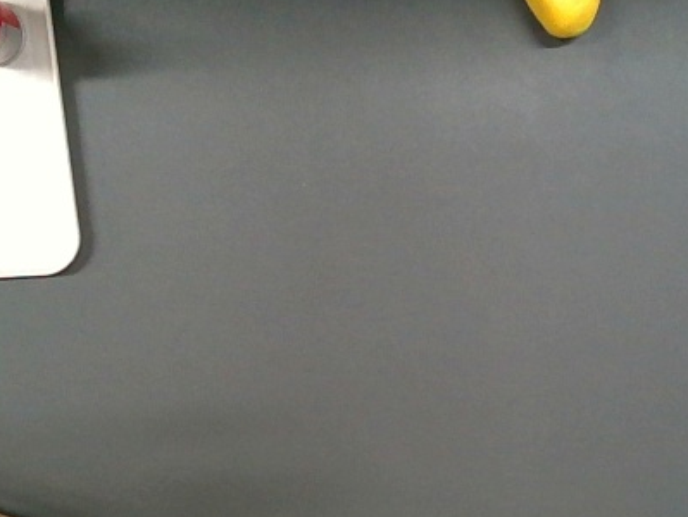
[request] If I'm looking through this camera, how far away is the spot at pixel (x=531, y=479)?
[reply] approx. 62.0 cm
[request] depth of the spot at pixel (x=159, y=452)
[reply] approx. 63.3 cm
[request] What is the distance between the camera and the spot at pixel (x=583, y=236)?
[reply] approx. 59.9 cm
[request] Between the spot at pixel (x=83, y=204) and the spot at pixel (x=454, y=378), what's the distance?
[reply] approx. 37.3 cm
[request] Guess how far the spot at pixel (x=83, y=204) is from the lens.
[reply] approx. 61.7 cm
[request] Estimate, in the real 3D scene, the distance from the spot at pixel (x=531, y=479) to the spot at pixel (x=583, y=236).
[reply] approx. 23.9 cm
